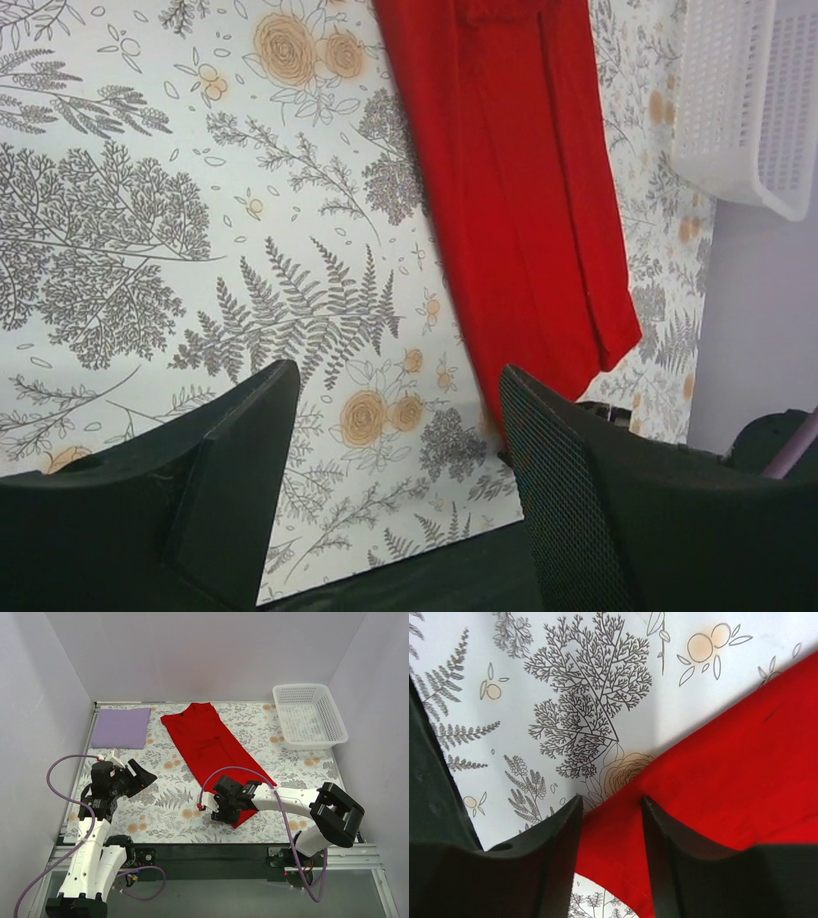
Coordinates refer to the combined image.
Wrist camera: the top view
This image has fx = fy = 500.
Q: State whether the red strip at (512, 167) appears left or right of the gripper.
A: Right
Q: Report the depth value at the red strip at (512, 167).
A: 16.7 inches
